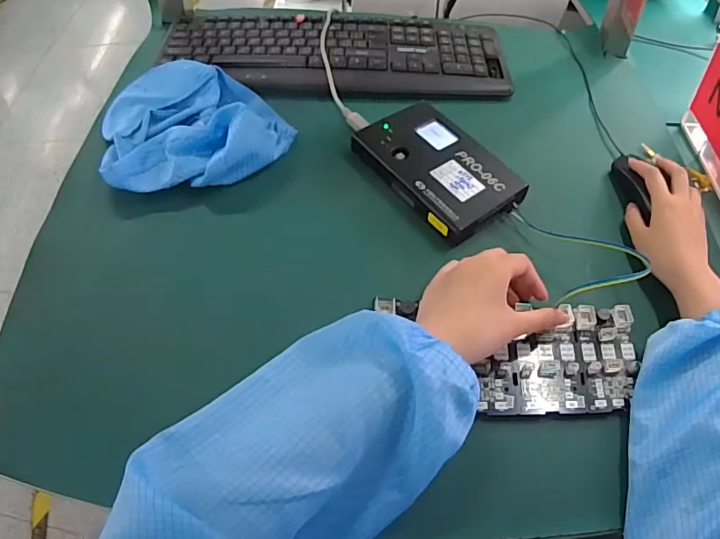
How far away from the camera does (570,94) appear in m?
0.60

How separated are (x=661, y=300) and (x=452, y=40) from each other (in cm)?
40.4

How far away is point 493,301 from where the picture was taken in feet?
1.27

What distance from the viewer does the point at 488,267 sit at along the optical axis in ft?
1.31

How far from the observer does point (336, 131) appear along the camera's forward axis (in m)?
0.54

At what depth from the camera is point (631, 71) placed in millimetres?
652

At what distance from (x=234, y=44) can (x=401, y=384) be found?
1.545ft

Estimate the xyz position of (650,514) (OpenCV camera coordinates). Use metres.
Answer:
(0.201, 0.184, 0.319)

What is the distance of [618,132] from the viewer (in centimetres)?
57.3

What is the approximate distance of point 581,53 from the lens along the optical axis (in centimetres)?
65.8

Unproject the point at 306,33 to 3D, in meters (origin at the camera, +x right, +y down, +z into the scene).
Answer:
(-0.070, -0.288, 0.619)

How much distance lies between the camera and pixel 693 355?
372 millimetres

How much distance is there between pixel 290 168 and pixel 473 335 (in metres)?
0.25

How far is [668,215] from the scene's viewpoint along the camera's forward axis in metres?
0.45

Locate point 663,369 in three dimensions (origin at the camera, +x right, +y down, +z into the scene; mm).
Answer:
(235, 85, 373)

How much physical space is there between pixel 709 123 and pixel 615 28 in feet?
0.62
